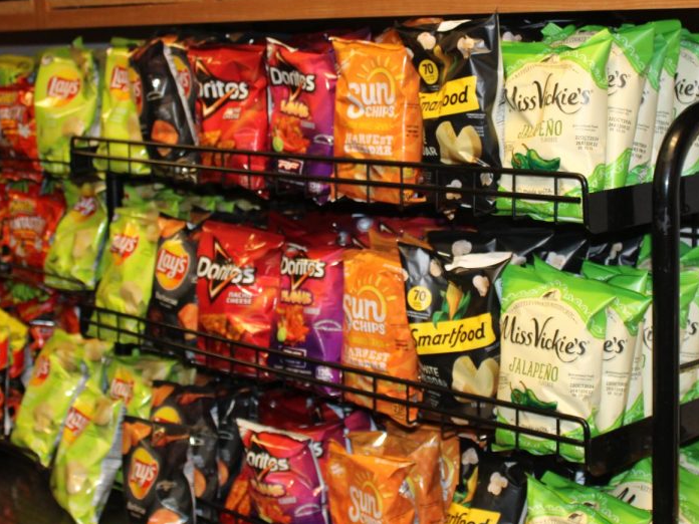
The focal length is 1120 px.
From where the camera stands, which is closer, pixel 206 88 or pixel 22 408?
pixel 206 88

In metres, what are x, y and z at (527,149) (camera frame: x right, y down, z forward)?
(0.22, -0.14, 1.34)

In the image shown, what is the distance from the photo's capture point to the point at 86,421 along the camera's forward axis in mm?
2070

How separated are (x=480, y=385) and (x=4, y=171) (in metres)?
1.45

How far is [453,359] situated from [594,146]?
0.35 m

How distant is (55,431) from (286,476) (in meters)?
0.64

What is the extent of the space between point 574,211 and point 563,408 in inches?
9.3

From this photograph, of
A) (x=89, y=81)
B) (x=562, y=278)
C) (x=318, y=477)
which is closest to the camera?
(x=562, y=278)

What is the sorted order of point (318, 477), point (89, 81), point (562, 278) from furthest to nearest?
point (89, 81), point (318, 477), point (562, 278)

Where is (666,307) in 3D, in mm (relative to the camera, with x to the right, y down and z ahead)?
(346, 50, 1206)

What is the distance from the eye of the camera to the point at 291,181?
65.2 inches

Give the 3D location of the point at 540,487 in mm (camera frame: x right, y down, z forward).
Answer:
(249, 293, 1452)

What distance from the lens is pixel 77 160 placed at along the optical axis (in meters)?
2.09

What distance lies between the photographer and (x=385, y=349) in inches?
60.9

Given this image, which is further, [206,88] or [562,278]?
[206,88]

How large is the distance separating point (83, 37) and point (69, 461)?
1.16 meters

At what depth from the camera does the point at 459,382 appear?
1460 millimetres

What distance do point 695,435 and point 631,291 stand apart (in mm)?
250

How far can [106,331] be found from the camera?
2.17 meters

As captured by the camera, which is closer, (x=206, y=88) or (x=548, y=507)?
(x=548, y=507)

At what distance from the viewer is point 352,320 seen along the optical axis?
5.20ft

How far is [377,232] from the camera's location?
1.68 metres

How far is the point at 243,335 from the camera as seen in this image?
69.1 inches
